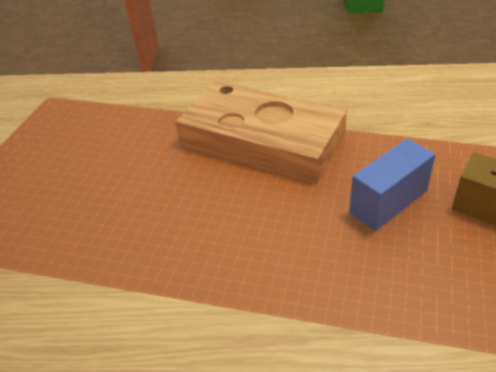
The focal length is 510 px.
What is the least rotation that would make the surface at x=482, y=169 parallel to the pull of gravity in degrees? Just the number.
90
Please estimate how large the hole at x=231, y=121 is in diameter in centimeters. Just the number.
3.3
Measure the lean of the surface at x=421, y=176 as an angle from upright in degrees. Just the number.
0
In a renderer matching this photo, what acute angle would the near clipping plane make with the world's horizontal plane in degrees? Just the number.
47
